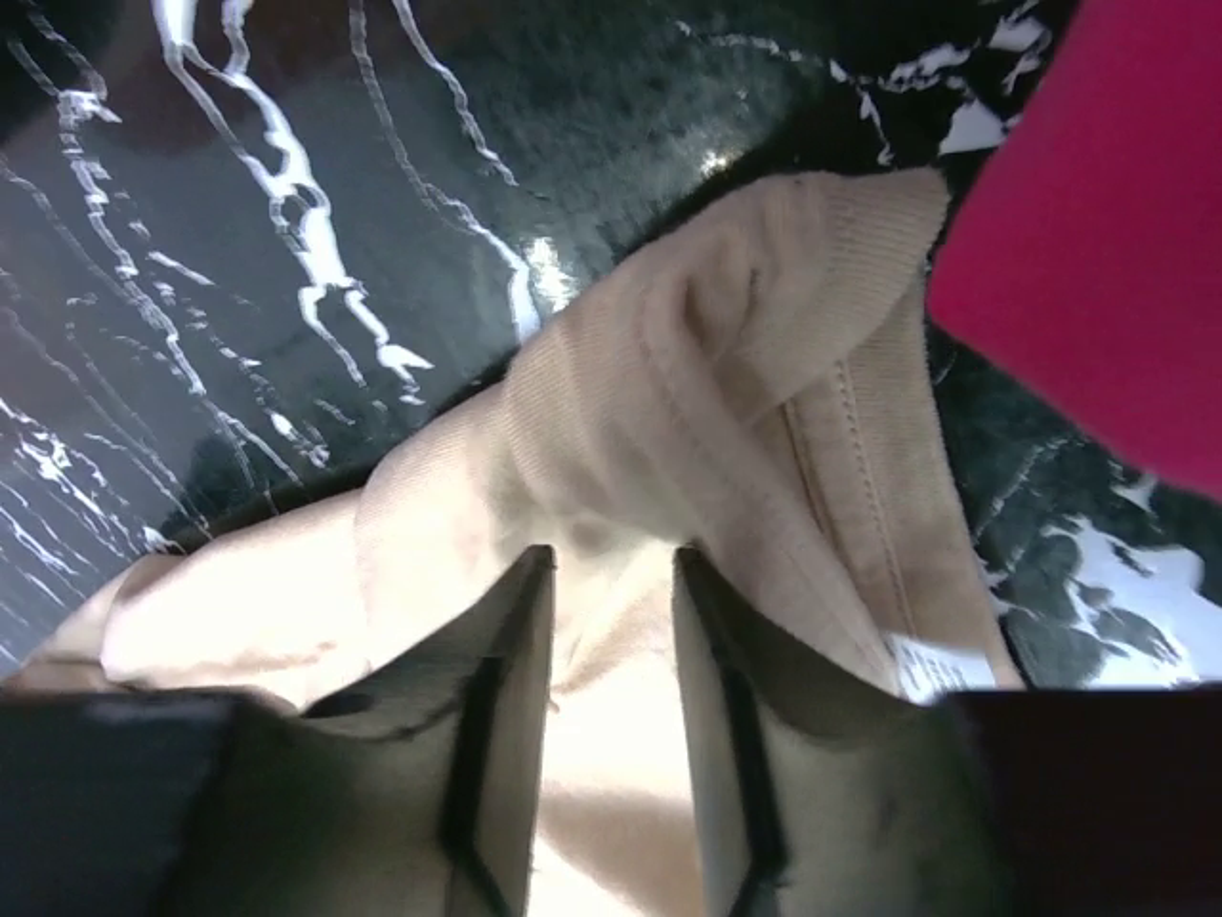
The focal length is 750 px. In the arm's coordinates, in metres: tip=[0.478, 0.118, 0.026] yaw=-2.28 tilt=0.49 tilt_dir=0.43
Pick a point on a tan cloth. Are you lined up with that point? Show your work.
Tan cloth: at (728, 400)
Going straight down, the gripper lands at: (612, 559)
Offset right in the picture ≈ 0.021 m
Offset up in the picture ≈ 0.044 m
Picture right, in the arm's axes = (cos(yaw), sin(yaw)) = (cos(-2.28), sin(-2.28)) = (-0.651, -0.759)
Picture up, in the arm's axes = (-sin(yaw), cos(yaw)) = (0.759, -0.651)
Move = offset right × picture right + offset up × picture up = 0.021 × (-0.651, -0.759) + 0.044 × (0.759, -0.651) = (0.020, -0.045) m
New position = tip + move = (0.478, 0.118) + (0.020, -0.045) = (0.498, 0.073) m
Length of the move = √(0.020² + (-0.045)²) = 0.049 m
Lined up (within 0.02 m)? 0.049 ≥ 0.02, so no
